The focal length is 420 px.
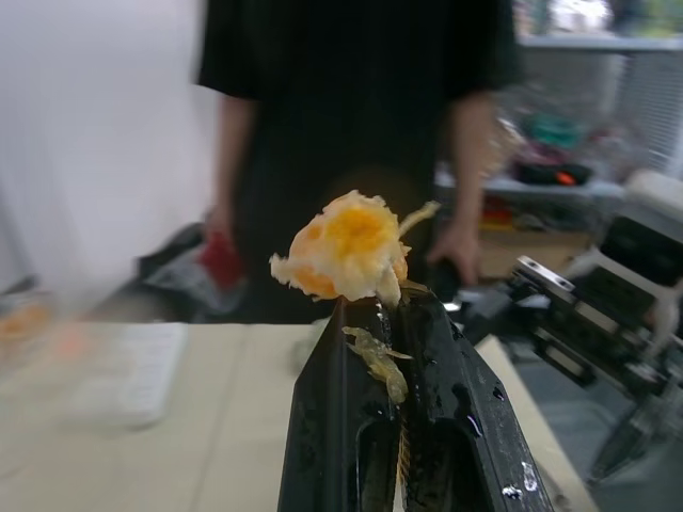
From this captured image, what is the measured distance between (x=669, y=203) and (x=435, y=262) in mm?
633

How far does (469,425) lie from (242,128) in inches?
32.70

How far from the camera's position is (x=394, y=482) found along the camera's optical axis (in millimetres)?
66

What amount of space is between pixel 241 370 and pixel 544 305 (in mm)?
414

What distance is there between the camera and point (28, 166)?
32.74 inches

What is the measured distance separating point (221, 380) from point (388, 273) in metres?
0.489

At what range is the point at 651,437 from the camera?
169 millimetres

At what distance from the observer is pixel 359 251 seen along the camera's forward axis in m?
0.089

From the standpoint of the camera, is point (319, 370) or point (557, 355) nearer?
point (319, 370)

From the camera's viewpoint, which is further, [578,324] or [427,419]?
[578,324]

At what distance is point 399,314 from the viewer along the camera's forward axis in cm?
8.1

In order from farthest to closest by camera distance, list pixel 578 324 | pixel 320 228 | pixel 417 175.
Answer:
pixel 417 175 → pixel 578 324 → pixel 320 228

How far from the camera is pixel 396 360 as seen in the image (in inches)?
2.89

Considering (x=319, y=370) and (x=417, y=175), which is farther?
(x=417, y=175)

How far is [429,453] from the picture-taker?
2.49 inches

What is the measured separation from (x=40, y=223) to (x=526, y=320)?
956 millimetres

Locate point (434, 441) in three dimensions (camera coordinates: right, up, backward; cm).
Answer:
(1.4, -2.7, -6.1)

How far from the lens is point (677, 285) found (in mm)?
194

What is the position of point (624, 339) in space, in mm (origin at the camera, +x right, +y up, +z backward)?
(143, -42, -207)

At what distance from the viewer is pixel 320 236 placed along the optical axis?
9.3 centimetres

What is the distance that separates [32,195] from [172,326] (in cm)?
50.4

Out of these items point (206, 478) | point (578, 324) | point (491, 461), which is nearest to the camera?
point (491, 461)

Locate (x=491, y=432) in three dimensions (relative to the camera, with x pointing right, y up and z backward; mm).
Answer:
(22, -26, -60)
